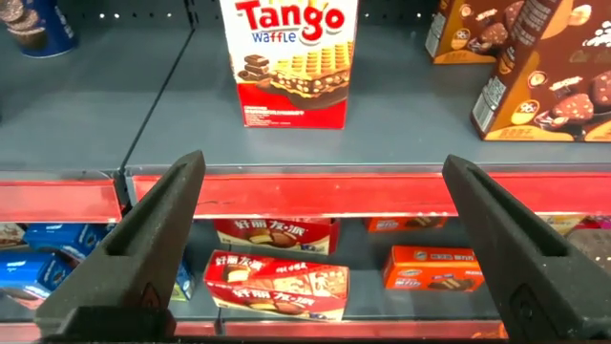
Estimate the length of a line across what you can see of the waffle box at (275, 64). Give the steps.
Actual size ≈ 10.9 cm
Opposite edges: (231, 64), (351, 64)
Apparent size = 351 - 231 = 120 px
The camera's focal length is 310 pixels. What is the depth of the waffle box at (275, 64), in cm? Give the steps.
Depth = focal length × actual size / apparent size = 310 × 10.9 / 120 = 28.2 cm
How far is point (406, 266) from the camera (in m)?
0.591
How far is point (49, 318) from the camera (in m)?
0.061
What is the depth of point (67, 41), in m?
0.421
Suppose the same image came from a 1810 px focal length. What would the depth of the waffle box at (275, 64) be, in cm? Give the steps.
Depth = focal length × actual size / apparent size = 1810 × 10.9 / 120 = 164.4 cm
